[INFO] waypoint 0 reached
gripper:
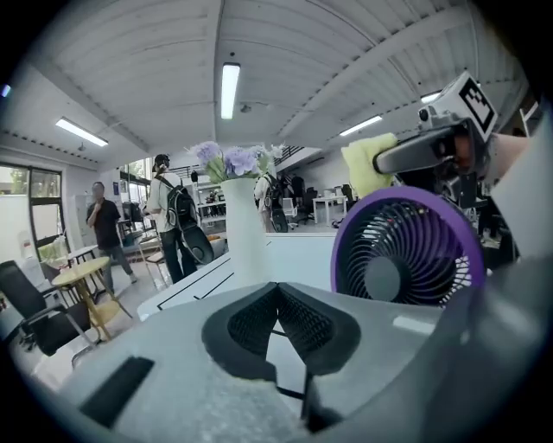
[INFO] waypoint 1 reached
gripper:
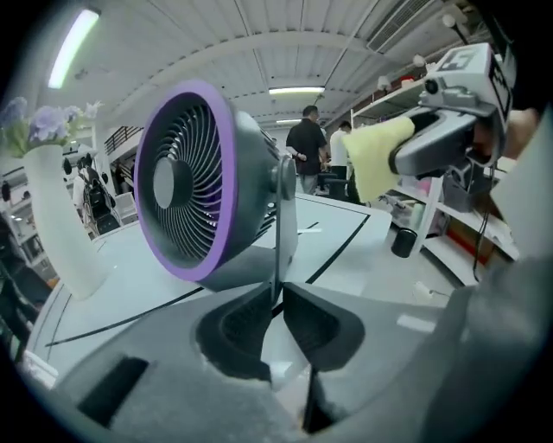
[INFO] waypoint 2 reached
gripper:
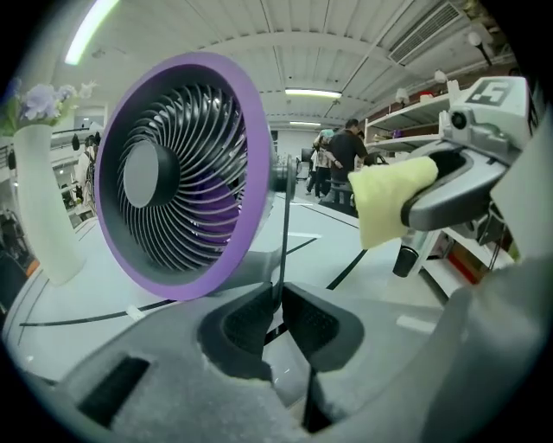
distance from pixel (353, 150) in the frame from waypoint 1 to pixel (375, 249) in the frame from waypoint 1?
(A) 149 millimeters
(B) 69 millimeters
A
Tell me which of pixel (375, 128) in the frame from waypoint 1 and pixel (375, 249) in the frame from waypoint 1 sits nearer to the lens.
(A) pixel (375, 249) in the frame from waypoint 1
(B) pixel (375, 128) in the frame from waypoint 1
B
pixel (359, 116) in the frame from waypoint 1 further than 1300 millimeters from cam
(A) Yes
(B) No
A
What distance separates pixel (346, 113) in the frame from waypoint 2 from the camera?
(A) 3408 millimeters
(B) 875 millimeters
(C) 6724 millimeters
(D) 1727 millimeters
A
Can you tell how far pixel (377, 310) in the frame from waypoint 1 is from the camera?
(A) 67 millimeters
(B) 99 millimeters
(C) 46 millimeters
C
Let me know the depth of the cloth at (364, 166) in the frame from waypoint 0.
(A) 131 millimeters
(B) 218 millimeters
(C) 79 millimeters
A
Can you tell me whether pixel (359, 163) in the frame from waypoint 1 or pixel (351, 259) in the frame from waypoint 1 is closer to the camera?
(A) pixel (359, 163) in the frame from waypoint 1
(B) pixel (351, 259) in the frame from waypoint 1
A
